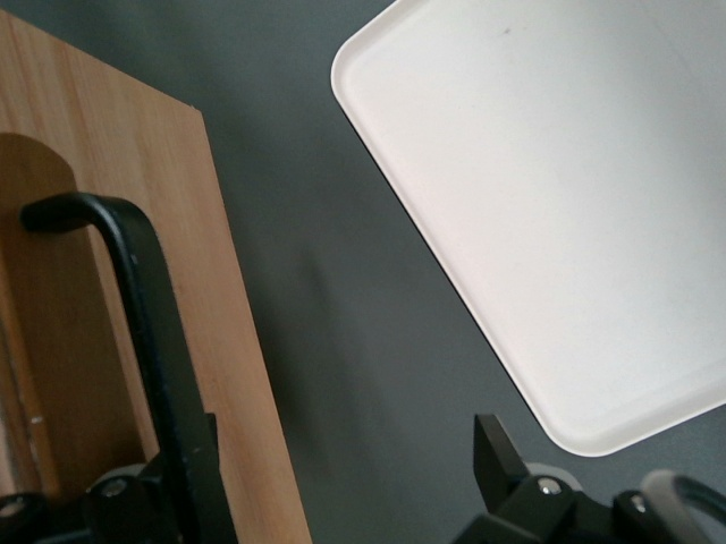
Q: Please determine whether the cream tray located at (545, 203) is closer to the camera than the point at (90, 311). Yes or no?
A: no
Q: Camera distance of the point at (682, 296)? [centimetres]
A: approximately 31.6 centimetres
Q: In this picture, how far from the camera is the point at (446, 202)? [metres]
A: approximately 0.355 metres
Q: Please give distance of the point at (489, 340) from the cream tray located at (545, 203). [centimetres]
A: approximately 11.5 centimetres
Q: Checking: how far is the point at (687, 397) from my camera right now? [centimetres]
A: approximately 31.8 centimetres
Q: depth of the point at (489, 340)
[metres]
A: approximately 0.349 metres
